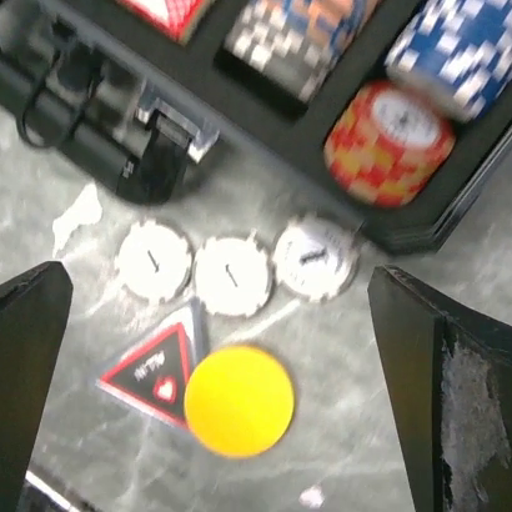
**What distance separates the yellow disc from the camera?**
25.2 cm

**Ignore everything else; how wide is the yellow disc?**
5.2 cm

